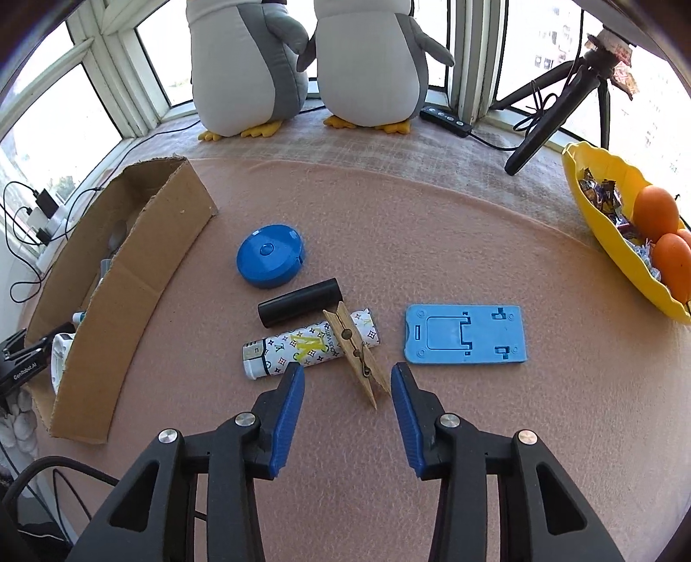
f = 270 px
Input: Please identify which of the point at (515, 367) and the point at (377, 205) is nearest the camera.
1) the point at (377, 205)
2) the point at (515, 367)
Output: 2)
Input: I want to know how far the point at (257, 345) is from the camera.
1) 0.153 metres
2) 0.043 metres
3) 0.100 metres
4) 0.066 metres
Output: 1)
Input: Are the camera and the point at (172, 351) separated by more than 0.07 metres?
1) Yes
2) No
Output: 1)
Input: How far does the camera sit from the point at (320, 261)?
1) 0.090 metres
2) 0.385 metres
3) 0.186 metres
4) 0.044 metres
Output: 3)
